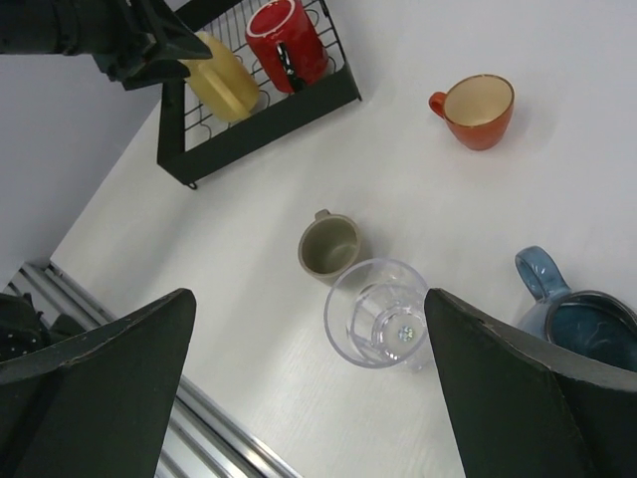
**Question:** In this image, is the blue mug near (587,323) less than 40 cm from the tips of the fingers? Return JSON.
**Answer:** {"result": true}

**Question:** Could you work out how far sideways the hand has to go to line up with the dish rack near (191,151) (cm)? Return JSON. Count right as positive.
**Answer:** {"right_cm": -16.2}

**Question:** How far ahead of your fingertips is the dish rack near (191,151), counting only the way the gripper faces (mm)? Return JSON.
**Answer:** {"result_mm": 339}

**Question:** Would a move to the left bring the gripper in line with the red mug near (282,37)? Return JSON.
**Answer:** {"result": true}

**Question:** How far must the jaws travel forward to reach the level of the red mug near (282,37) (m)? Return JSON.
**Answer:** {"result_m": 0.413}

